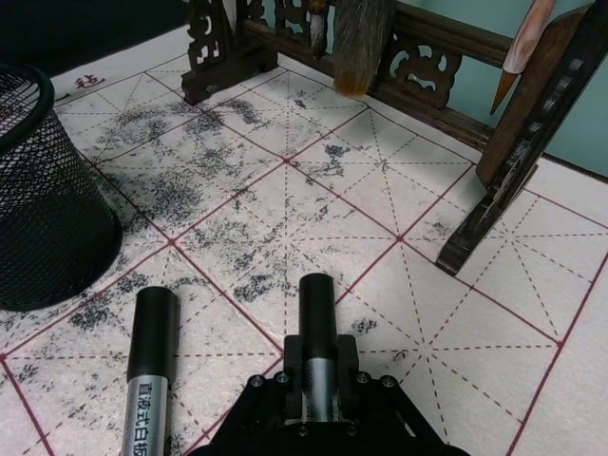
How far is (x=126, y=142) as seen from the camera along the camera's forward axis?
293mm

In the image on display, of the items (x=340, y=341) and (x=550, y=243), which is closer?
(x=340, y=341)

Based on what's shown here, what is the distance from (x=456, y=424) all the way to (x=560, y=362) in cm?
6.5

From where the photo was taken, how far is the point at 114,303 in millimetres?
205

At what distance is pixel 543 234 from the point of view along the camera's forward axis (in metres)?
0.236

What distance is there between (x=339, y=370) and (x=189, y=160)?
199 mm

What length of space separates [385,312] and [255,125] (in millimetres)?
186

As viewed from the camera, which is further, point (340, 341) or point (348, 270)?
point (348, 270)

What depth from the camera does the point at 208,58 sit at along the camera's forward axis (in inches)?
12.45

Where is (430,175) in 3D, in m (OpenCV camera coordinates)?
(0.094, -0.038, 0.270)

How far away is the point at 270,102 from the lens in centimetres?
32.9

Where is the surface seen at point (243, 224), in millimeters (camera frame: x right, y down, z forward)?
(-37, -2, 240)

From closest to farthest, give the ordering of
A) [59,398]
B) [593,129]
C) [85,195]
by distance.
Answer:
[59,398] → [85,195] → [593,129]

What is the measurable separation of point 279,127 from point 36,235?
190mm

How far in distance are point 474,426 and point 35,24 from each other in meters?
0.561

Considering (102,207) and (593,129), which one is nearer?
(102,207)

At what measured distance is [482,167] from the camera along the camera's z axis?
21.4 cm

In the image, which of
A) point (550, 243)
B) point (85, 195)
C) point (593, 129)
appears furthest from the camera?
point (593, 129)

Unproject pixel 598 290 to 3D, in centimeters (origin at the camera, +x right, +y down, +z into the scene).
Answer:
(16.8, 3.5, 21.0)

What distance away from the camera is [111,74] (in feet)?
1.177

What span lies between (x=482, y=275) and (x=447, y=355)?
5.7 centimetres

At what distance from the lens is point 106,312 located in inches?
7.95

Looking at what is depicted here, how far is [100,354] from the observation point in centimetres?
18.7
